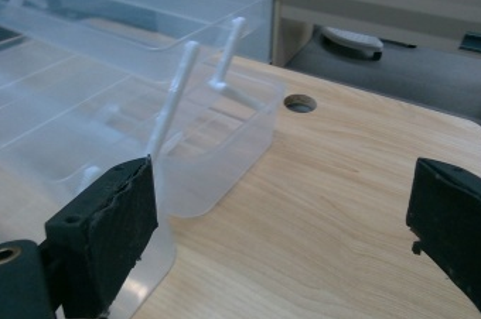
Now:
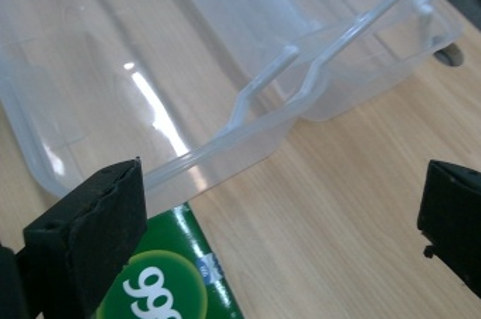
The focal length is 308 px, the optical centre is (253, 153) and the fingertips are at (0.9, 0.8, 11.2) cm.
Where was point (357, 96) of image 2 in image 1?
[233, 171]
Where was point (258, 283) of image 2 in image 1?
out of view
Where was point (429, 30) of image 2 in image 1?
[242, 97]
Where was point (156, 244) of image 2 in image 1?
out of view
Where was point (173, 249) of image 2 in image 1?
out of view
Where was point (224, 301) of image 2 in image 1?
out of view
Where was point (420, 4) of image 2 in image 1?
[215, 84]
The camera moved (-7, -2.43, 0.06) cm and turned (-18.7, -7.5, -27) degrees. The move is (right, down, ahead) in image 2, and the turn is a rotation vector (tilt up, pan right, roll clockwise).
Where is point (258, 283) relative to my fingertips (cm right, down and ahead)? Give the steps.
Same point in image 1: out of view, so can't triangulate
Depth ~ 23.9 cm
Right of the camera = (x - centre x) * depth / focal length = (258 - 253) * 23.9 / 308 = 0.4 cm
Down from the camera = (y - centre y) * depth / focal length = (283 - 153) * 23.9 / 308 = 10.1 cm
From the fingertips = (right, down, depth) - fingertips = (0.4, 10.1, 23.9) - (0.9, 0.8, 11.2) = (-0.5, 9.3, 12.7) cm
Would the fingertips close on that exact spot? no
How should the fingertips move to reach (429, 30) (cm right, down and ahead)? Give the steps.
Same point in image 1: (242, 97)
Lens distortion: small
Without the rotation = (242, 97) rotated by (18.7, 7.5, 27) degrees = (338, -4)
Shift in x = 338 - 429 = -91 px
Pixels from centre = 338 - 253 = 85 px
Depth = (focal length * move right - pixels from centre * move ahead) / shift = (308 * (-7) - 85 * 0.06) / (-91) = (-2156 - 5.1) / (-91) = -2161.1 / (-91) = 23.7 cm
Right of the camera = (x - centre x) * depth / focal length = (429 - 253) * 23.7 / 308 = 13.5 cm
Down from the camera = (y - centre y) * depth / focal length = (30 - 153) * 23.7 / 308 = -9.5 cm
From the fingertips = (right, down, depth) - fingertips = (13.5, -9.5, 23.7) - (0.9, 0.8, 11.2) = (12.6, -10.3, 12.5) cm
Would the fingertips close on that exact spot? no
